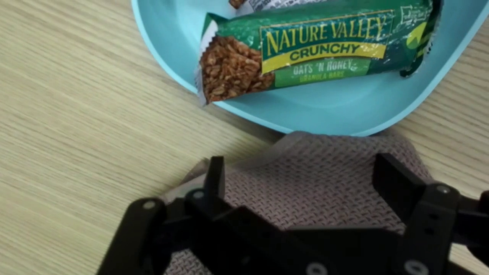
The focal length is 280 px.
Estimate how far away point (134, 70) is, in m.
0.21
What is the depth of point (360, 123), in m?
0.17
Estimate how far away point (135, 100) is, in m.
0.21
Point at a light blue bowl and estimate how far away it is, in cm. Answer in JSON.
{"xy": [353, 106], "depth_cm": 18.7}
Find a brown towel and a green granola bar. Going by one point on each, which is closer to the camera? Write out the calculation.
Brown towel: at (303, 183), depth ≈ 18.1 cm
Green granola bar: at (335, 39), depth ≈ 14.2 cm
Comparison: 14.2 < 18.1
Closer: green granola bar
